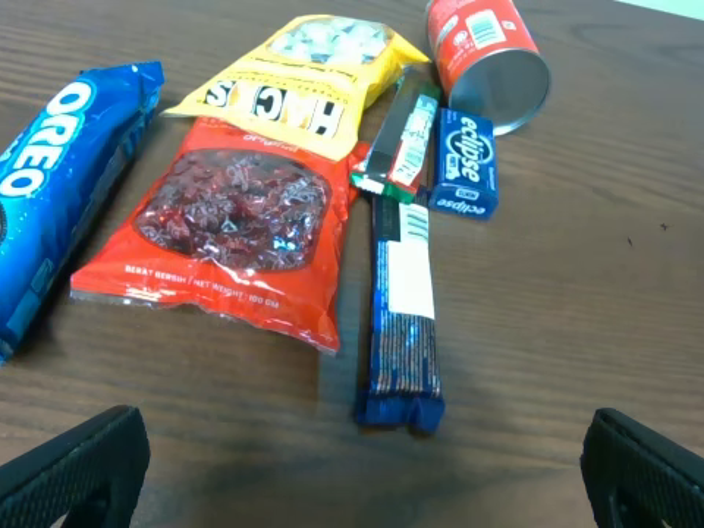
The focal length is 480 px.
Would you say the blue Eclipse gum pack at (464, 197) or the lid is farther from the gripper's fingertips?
The lid

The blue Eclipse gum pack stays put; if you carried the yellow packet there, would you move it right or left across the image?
Right

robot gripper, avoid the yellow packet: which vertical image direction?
Down

